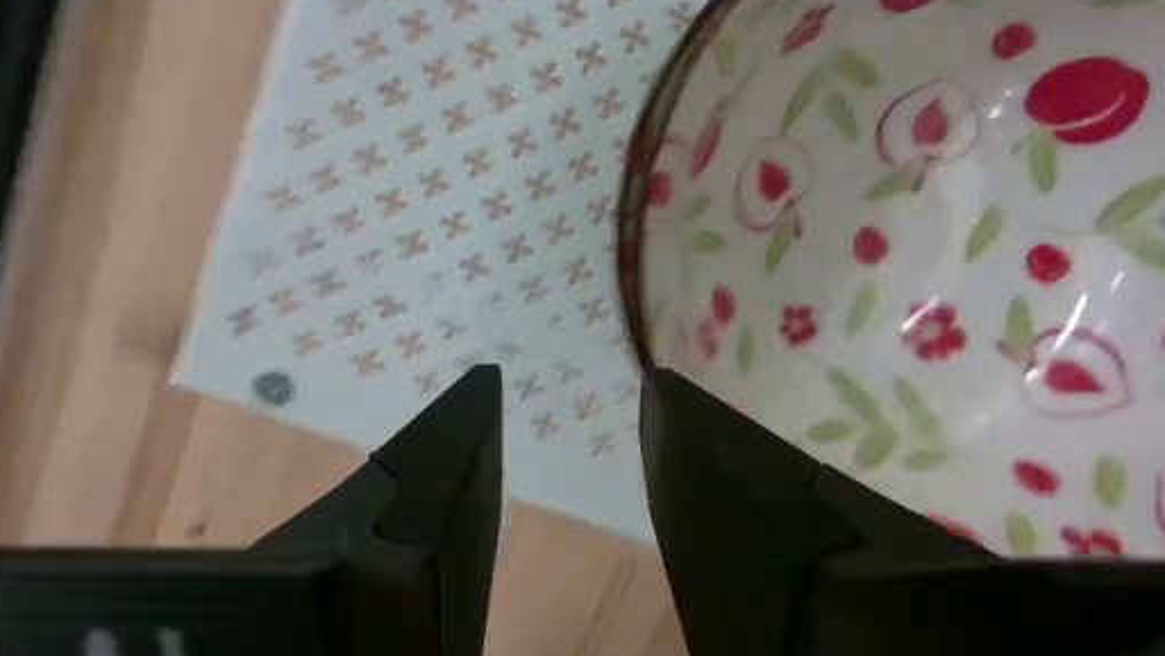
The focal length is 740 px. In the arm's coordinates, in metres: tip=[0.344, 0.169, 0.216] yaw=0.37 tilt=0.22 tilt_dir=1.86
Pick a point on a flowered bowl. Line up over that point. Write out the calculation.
Flowered bowl: at (927, 241)
Spot straight below the gripper: (554, 316)
Error right in the picture ≈ 0.070 m
Error up in the picture ≈ 0.021 m
Picture right, in the arm's axes = (cos(yaw), sin(yaw)) = (cos(0.37), sin(0.37)) = (0.932, 0.362)
Picture up, in the arm's axes = (-sin(yaw), cos(yaw)) = (-0.362, 0.932)
Move = error right · picture right + error up · picture up = 0.070 · (0.932, 0.362) + 0.021 · (-0.362, 0.932) = (0.058, 0.045) m
Goal = tip + move = (0.344, 0.169) + (0.058, 0.045) = (0.402, 0.214) m
Distance to move = √(0.058² + 0.045²) = 0.073 m
Lined up to begin with (within 0.02 m)? 0.073 ≥ 0.02, so no
